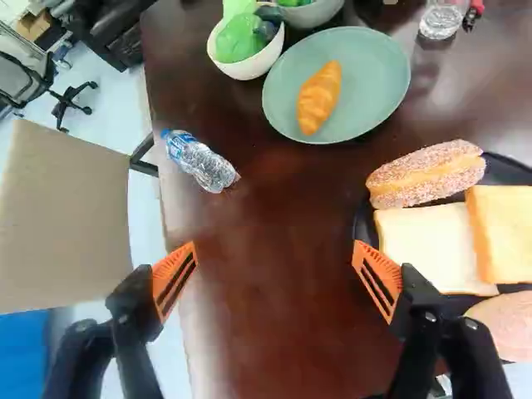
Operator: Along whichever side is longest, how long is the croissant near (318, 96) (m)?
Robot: 0.14m
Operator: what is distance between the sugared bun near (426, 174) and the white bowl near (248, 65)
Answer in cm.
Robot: 36cm
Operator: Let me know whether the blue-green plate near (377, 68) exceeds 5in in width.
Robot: Yes
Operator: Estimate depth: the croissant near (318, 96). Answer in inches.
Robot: 13in
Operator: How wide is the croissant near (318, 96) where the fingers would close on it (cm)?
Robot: 7cm
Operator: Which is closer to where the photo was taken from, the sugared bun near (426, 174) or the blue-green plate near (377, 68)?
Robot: The sugared bun
